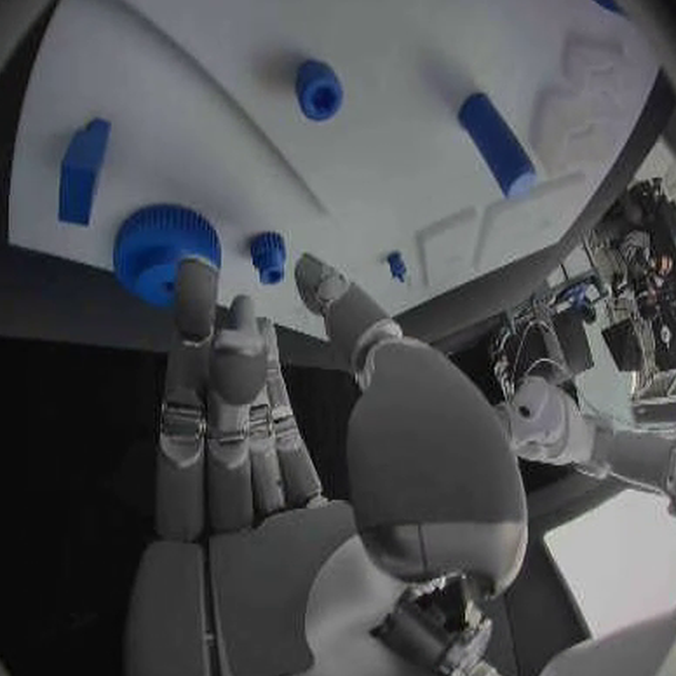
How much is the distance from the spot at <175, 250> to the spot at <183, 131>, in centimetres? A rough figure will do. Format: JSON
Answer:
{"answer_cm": 5}
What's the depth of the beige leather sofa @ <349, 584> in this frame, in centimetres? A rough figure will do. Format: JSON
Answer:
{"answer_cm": null}
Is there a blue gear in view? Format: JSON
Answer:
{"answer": true}
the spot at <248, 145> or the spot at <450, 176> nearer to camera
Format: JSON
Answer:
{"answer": "spot at <248, 145>"}
